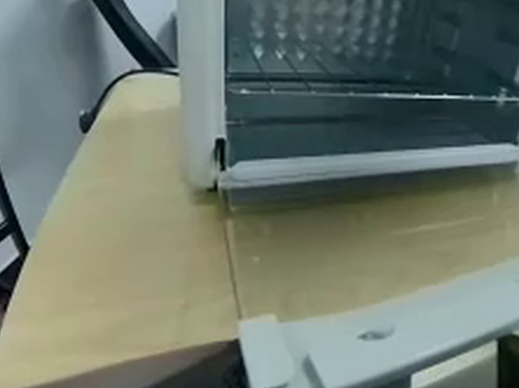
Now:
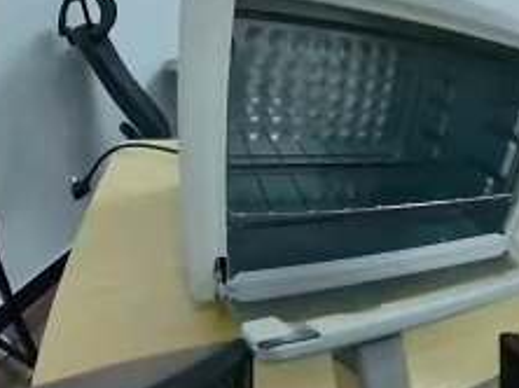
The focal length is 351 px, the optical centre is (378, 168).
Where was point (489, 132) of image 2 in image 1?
[502, 41]
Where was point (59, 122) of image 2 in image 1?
[68, 73]
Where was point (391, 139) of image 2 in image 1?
[401, 59]
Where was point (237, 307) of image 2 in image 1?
[236, 198]
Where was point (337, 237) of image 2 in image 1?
[343, 129]
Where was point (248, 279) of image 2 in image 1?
[249, 168]
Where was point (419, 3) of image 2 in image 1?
out of view
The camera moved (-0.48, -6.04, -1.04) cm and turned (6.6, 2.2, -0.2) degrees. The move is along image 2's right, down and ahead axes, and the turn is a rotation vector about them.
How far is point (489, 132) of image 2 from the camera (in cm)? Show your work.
Match in image 1: (502, 41)
Lens distortion: too large to triangulate
Depth by eye ~ 42.9 cm
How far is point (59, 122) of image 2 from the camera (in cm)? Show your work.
Match in image 1: (68, 73)
Lens distortion: too large to triangulate
Depth by eye ~ 92.9 cm
